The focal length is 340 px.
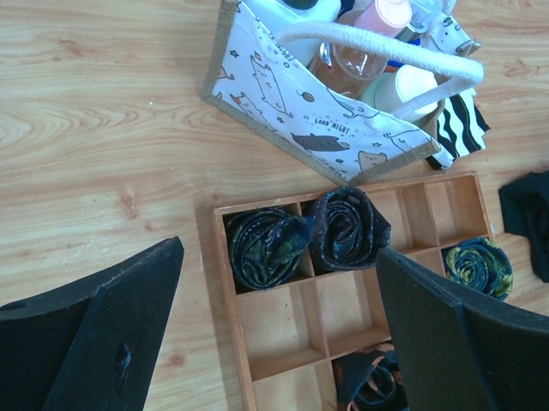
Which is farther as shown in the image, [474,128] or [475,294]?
[474,128]

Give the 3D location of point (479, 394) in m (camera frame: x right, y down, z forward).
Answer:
(0.043, 0.040, 0.071)

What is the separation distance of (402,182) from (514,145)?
10.76 inches

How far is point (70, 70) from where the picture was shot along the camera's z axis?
1.147ft

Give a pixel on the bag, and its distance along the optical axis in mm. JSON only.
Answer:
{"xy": [318, 111], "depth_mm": 296}

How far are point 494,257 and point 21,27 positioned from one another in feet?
1.931

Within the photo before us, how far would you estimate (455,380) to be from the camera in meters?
0.081

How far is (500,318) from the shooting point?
0.072 metres

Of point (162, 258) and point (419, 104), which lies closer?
point (162, 258)

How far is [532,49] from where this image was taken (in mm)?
573

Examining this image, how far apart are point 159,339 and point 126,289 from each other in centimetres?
3.9

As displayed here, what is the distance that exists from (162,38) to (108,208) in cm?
20.6

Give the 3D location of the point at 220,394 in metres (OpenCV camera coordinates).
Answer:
(-0.062, 0.195, 0.349)

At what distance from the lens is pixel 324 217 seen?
1.122ft

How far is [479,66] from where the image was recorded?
195 millimetres

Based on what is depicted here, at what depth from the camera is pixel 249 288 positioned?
13.01 inches

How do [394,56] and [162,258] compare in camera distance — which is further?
[394,56]

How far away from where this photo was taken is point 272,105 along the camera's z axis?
1.111 ft
